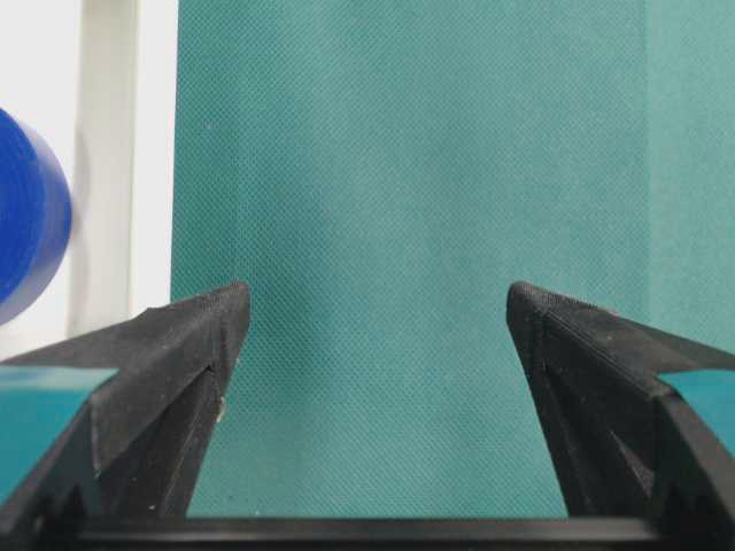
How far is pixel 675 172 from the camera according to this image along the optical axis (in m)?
0.231

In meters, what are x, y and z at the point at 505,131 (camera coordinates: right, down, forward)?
(0.048, -0.044, 0.232)

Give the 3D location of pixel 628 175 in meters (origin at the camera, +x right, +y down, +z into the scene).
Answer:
(0.087, -0.030, 0.231)

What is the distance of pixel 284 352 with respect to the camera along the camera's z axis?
0.735ft

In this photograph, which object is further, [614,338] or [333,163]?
[333,163]

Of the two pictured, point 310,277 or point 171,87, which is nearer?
point 171,87

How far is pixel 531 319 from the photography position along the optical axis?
147 millimetres

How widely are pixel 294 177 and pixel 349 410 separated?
7.4cm

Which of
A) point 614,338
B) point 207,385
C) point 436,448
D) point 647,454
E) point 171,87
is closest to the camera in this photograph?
point 647,454

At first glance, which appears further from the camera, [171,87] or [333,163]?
[333,163]

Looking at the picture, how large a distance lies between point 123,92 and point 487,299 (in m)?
0.131

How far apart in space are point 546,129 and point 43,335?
6.65 inches

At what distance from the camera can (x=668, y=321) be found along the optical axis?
0.745 ft

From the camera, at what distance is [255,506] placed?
0.220 metres

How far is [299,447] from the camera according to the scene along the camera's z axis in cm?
22.1

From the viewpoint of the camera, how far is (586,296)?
0.227m

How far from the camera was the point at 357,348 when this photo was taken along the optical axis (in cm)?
22.5

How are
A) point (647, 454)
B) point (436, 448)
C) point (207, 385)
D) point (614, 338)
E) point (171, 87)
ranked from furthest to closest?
point (436, 448)
point (171, 87)
point (207, 385)
point (614, 338)
point (647, 454)

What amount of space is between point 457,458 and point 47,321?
0.132m

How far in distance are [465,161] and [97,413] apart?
160 mm

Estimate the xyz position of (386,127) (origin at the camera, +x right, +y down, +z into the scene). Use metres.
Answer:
(0.010, -0.045, 0.231)

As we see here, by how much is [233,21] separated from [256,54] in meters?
0.013

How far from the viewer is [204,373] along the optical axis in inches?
5.63
